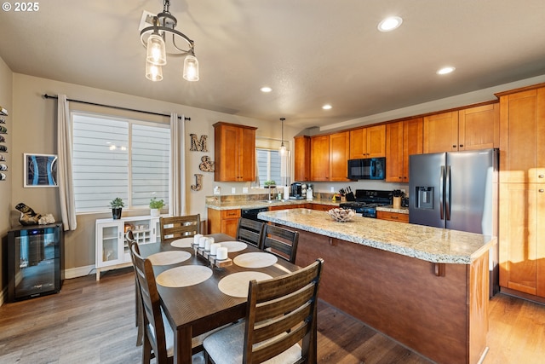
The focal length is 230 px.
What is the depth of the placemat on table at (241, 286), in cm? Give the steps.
Edge pixels: (220, 279), (271, 279)
True size ≈ 29.4 cm
Size in pixels = 271 - 220 = 51 px
Depth = focal length * true size / size in pixels = 230 * 29.4 / 51 = 132.6 cm
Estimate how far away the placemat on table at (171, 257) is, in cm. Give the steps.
Edge pixels: (148, 259), (191, 253)
True size ≈ 32.6 cm
Size in pixels = sqrt((191 - 148)^2 + (259 - 253)^2) = 43 px
Depth = focal length * true size / size in pixels = 230 * 32.6 / 43 = 174.4 cm
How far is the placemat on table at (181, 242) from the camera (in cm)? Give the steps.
Edge pixels: (170, 244), (193, 242)
True size ≈ 21.0 cm
Size in pixels = sqrt((193 - 170)^2 + (244 - 242)^2) = 23 px
Depth = focal length * true size / size in pixels = 230 * 21.0 / 23 = 210.0 cm
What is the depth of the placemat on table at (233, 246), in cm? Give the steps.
Edge pixels: (220, 245), (247, 245)
True size ≈ 23.9 cm
Size in pixels = 247 - 220 = 27 px
Depth = focal length * true size / size in pixels = 230 * 23.9 / 27 = 203.6 cm
